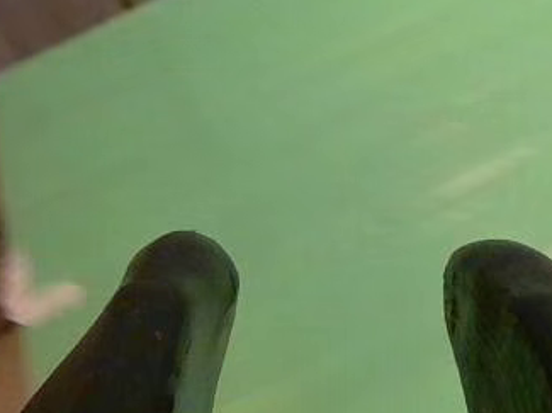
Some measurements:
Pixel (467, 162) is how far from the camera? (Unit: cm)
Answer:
about 34.8 centimeters
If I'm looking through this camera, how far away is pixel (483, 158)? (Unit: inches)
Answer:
about 13.7 inches
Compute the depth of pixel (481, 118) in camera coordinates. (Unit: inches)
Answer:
about 14.4 inches
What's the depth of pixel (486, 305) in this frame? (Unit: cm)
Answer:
about 8.5 centimeters
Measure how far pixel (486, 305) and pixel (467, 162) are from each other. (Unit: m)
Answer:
about 0.275 meters
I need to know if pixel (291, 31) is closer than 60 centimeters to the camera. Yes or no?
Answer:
yes
